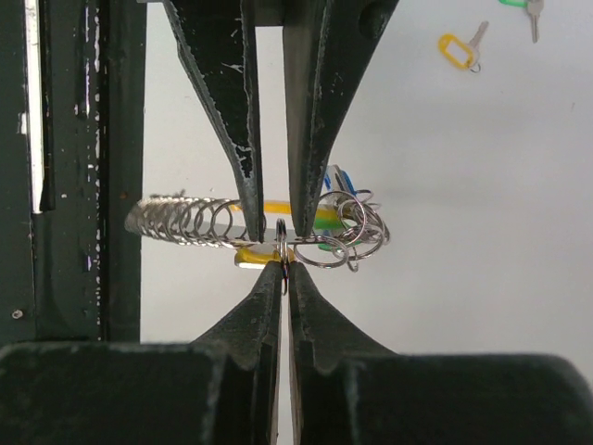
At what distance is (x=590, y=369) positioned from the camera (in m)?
0.644

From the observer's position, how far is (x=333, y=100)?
11.1 cm

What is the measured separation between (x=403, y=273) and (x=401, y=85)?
22.6 cm

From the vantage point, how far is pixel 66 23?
1.145 feet

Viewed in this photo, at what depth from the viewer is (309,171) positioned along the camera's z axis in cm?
12.6

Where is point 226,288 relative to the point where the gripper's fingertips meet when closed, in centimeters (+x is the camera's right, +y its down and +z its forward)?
(-7.5, 5.8, 29.9)

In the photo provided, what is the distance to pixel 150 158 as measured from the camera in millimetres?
396

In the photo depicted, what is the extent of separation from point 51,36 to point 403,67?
351 millimetres

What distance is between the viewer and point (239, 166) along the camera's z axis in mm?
120

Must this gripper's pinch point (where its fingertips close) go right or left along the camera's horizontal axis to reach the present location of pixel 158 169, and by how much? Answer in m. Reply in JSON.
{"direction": "left", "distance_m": 0.135}

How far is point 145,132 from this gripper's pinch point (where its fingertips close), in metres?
0.299

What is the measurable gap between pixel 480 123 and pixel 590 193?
0.216 metres

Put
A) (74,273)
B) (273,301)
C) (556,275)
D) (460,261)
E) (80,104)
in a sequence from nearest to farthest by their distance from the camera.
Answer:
(273,301)
(80,104)
(74,273)
(460,261)
(556,275)

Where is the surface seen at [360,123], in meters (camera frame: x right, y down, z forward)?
(0.071, -0.110, 0.446)

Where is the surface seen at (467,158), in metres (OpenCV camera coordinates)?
(0.210, -0.078, 0.493)

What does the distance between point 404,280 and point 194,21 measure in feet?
1.524

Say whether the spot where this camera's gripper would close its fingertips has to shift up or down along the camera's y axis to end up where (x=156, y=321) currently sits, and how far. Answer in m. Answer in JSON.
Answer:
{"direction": "down", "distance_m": 0.092}

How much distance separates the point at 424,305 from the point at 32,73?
0.504 meters

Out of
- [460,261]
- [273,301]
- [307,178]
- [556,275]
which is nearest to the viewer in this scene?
[273,301]

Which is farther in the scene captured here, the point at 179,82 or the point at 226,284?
the point at 226,284

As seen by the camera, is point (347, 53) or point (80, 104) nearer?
point (347, 53)

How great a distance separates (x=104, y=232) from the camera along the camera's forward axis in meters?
0.403

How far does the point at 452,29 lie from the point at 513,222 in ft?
0.852

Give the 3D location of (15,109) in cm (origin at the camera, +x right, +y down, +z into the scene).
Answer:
(-25.4, -10.2, 35.2)

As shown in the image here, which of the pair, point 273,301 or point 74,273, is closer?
point 273,301

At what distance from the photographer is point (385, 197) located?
475mm

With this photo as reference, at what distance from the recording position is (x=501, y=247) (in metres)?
0.539
